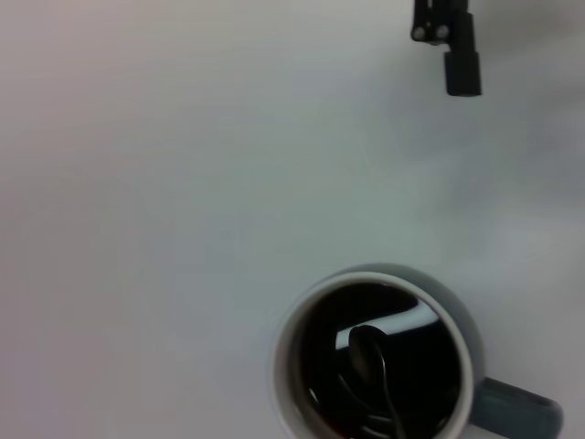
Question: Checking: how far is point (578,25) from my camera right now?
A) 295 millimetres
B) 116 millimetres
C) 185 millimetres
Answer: A

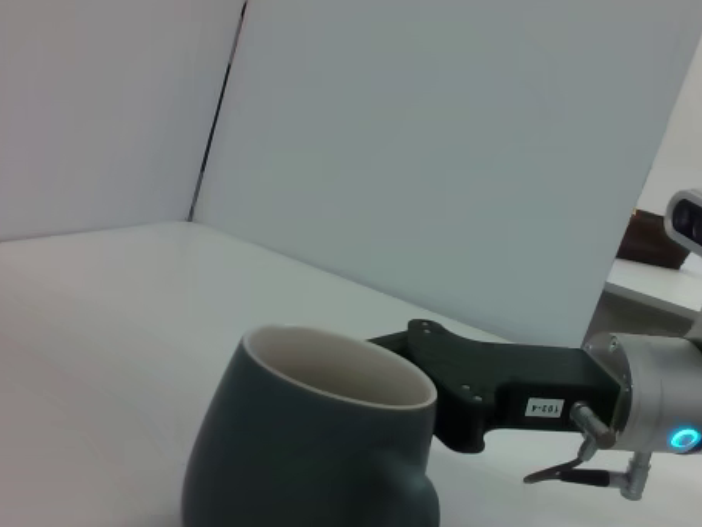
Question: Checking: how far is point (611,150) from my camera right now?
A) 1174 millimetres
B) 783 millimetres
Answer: B

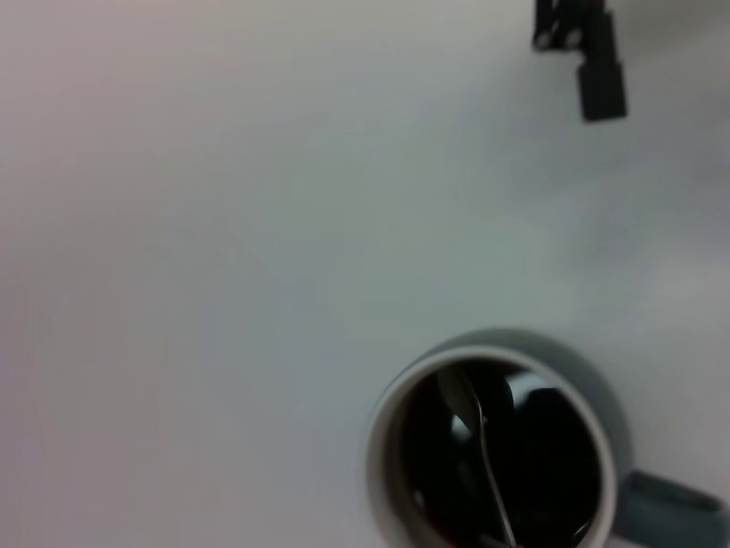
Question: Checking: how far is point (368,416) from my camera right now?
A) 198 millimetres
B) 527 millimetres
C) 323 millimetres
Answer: C

